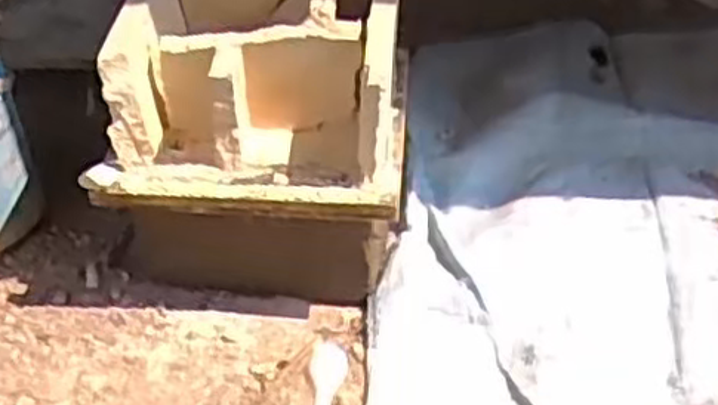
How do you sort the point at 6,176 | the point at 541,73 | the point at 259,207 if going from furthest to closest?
the point at 541,73
the point at 6,176
the point at 259,207

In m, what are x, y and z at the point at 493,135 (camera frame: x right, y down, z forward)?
(0.131, -0.066, 0.990)

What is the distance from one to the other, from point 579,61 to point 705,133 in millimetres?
156

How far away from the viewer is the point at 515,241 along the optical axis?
86.1cm

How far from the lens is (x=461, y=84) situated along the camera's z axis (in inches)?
41.27

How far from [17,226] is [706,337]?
0.590 metres

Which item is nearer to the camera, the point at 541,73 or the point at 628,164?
the point at 628,164

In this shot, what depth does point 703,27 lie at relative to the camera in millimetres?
1207

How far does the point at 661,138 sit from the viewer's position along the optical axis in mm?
991

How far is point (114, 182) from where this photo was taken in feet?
2.477

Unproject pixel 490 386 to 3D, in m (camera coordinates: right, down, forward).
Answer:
(0.099, 0.139, 0.764)

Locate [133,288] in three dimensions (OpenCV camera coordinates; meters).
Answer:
(-0.193, 0.074, 0.843)

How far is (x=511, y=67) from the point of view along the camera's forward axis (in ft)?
3.539

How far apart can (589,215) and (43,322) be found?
483 millimetres

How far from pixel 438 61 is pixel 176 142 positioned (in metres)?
0.369

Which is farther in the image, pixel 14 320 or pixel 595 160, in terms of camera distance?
pixel 595 160

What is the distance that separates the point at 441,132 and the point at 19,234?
0.413m

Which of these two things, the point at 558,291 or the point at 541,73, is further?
the point at 541,73

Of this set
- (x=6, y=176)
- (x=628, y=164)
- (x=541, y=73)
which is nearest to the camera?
(x=6, y=176)

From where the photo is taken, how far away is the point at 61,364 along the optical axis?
2.561 ft

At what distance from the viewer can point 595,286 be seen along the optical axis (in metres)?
0.836

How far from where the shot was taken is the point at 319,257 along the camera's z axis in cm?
80.5

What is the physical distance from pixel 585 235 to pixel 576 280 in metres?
0.057
